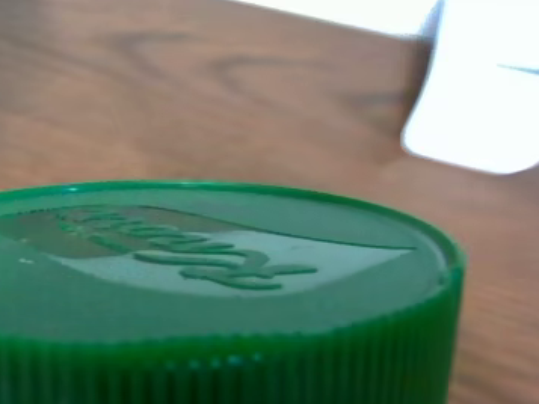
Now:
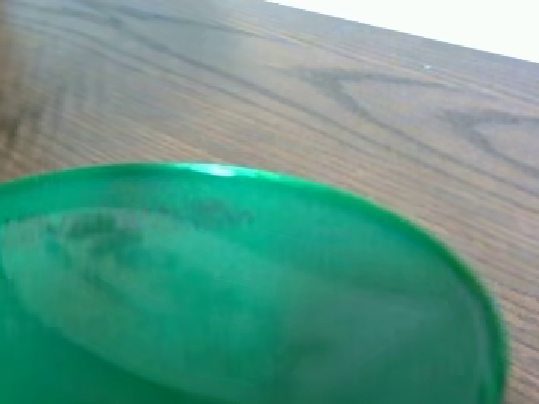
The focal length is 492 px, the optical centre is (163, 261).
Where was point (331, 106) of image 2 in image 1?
[129, 68]
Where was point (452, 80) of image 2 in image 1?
[211, 31]
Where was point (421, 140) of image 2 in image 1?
[193, 88]
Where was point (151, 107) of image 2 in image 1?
out of view
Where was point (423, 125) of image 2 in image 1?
[193, 75]
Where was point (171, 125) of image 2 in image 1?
[14, 106]
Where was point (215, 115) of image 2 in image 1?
[45, 90]
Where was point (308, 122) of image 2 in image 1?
[115, 86]
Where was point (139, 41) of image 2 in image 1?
out of view
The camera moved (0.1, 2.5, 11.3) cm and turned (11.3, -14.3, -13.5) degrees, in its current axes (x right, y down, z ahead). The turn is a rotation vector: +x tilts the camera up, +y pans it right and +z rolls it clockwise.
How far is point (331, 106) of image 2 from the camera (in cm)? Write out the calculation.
Same point in image 1: (129, 68)
Lens distortion: small
With the camera's turn undone = (129, 68) rotated by (-11.3, 14.3, 13.5) degrees = (284, 181)
Disparity in y = 181 - 106 = 75 px
Pixels from centre = 181 - 261 = -80 px
Depth = (focal length · move down - pixels from centre · move ahead) / disparity = (492 · 2.5 - (-80) · 11.3) / 75 = (1230 - (-904)) / 75 = 2134 / 75 = 28.5 cm
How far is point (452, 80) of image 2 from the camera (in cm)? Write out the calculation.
Same point in image 1: (211, 31)
Lens distortion: small
With the camera's turn undone = (211, 31) rotated by (-11.3, 14.3, 13.5) degrees = (375, 160)
Disparity in y = 160 - 80 = 80 px
Pixels from centre = 160 - 261 = -101 px
Depth = (focal length · move down - pixels from centre · move ahead) / disparity = (492 · 2.5 - (-101) · 11.3) / 80 = (1230 - (-1141.3)) / 80 = 2371.3 / 80 = 29.6 cm
